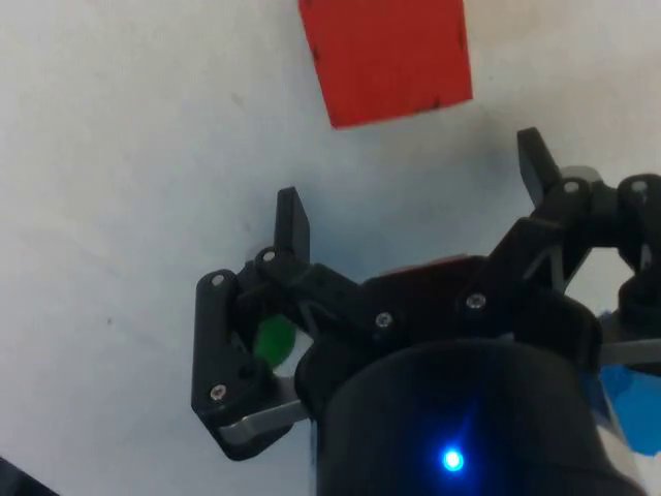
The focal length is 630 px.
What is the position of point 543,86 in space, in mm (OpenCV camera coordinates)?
(85, -70, 255)

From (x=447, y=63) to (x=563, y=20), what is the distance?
0.221 feet

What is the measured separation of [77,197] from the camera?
308 mm

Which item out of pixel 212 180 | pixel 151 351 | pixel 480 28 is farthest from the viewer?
pixel 151 351

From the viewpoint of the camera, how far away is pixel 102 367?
39.1 centimetres

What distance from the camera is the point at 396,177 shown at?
28.8 cm

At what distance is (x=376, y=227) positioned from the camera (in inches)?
12.09

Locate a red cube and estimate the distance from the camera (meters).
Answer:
(387, 57), 0.202 meters

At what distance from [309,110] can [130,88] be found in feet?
0.250

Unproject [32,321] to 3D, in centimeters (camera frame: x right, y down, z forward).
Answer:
(-17.4, 3.6, 36.8)

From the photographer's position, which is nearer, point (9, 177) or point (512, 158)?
point (512, 158)

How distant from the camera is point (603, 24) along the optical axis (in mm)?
238

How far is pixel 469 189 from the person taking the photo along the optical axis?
289 mm

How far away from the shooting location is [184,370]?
388 mm

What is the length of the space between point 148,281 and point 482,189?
182mm

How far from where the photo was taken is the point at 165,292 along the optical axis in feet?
1.133

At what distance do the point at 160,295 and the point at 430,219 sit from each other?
6.04 inches

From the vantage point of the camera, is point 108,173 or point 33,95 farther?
point 108,173
